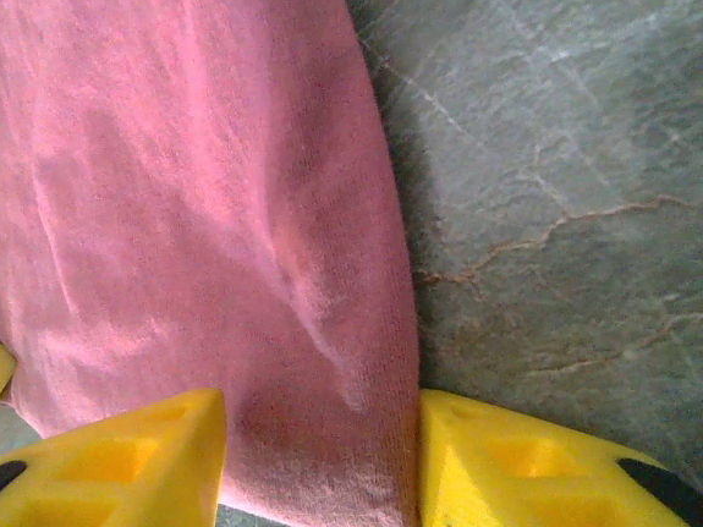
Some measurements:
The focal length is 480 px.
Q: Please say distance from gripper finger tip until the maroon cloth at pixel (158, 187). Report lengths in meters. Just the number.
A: 0.068
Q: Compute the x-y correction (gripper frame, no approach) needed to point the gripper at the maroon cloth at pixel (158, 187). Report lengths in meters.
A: left 0.041, up 0.029
